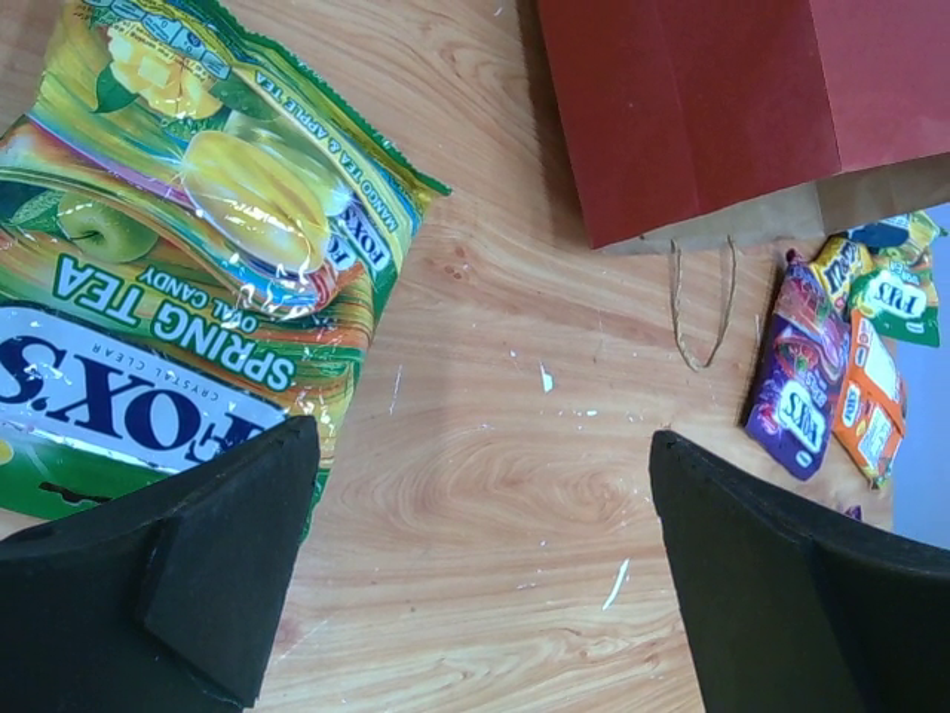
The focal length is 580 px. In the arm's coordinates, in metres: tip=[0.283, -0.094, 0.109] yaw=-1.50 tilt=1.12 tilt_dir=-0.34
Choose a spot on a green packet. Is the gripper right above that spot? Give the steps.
Green packet: at (210, 222)
Spot straight below the gripper: (338, 425)
Offset right in the picture ≈ -0.052 m
Offset up in the picture ≈ 0.061 m
Picture right, in the arm's axes = (cos(yaw), sin(yaw)) = (cos(-1.50), sin(-1.50)) = (0.071, -0.997)
Picture up, in the arm's axes = (-sin(yaw), cos(yaw)) = (0.997, 0.071)
Move = offset right × picture right + offset up × picture up = -0.052 × (0.071, -0.997) + 0.061 × (0.997, 0.071) = (0.057, 0.056) m
Goal = tip + move = (0.283, -0.094) + (0.057, 0.056) = (0.340, -0.038) m
Distance to move = √(0.057² + 0.056²) = 0.080 m
Lined up (within 0.02 m)? 0.080 ≥ 0.02, so no
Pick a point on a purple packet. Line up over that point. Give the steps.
Purple packet: at (803, 367)
Spot straight below the gripper: (338, 425)
Offset right in the picture ≈ 0.401 m
Offset up in the picture ≈ 0.051 m
Picture right, in the arm's axes = (cos(yaw), sin(yaw)) = (cos(-1.50), sin(-1.50)) = (0.071, -0.997)
Picture up, in the arm's axes = (-sin(yaw), cos(yaw)) = (0.997, 0.071)
Move = offset right × picture right + offset up × picture up = 0.401 × (0.071, -0.997) + 0.051 × (0.997, 0.071) = (0.079, -0.396) m
Goal = tip + move = (0.283, -0.094) + (0.079, -0.396) = (0.362, -0.490) m
Distance to move = √(0.079² + (-0.396)²) = 0.404 m
Lined up already (within 0.02 m)? 0.404 ≥ 0.02, so no
